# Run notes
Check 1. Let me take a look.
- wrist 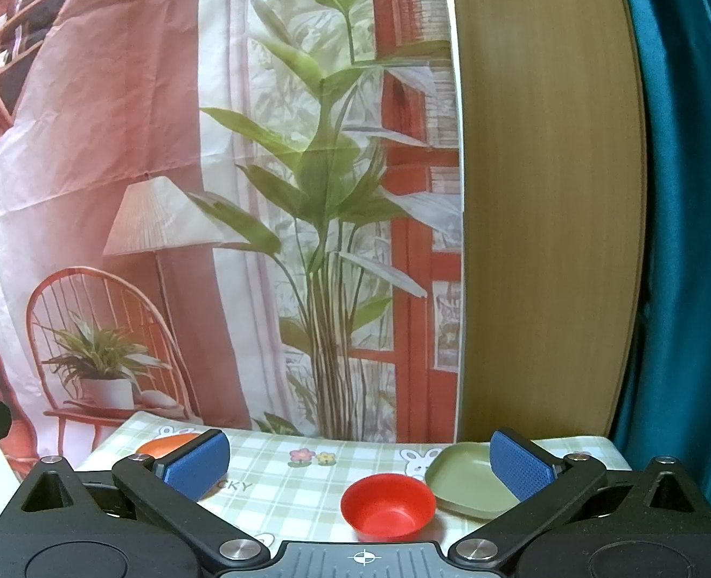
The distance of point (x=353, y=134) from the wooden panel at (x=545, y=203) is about 32.0cm.
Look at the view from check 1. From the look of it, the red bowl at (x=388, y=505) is 48.4cm from the camera.
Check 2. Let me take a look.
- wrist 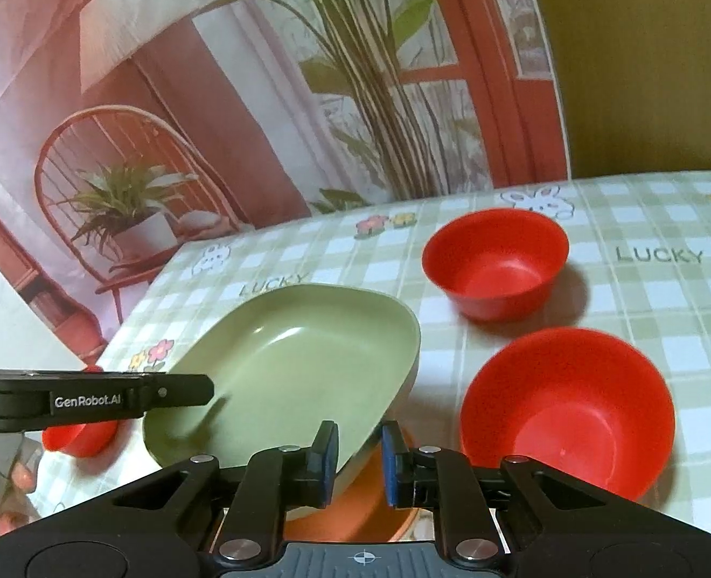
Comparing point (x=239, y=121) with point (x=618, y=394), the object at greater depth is point (x=239, y=121).
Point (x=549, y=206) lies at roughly 41.2cm from the camera.
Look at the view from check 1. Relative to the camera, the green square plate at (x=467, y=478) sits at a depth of 54.3cm.
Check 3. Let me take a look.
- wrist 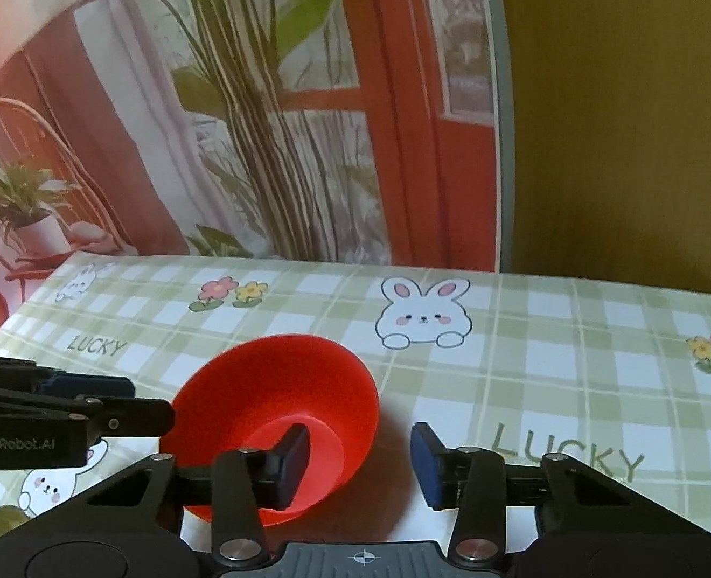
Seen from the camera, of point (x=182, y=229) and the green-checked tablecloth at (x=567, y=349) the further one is point (x=182, y=229).
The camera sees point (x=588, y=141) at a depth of 30.8cm.
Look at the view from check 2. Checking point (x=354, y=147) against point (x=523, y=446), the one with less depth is point (x=523, y=446).
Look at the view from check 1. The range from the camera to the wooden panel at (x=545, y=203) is 59.2cm.
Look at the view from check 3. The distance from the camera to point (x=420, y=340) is 28.8cm.
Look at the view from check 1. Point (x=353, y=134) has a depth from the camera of 57.3cm.
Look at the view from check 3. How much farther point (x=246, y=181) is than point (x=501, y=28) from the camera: 16.2cm.
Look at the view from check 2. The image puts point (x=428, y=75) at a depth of 44.1cm.
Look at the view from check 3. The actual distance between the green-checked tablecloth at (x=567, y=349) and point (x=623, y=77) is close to 24.4cm.
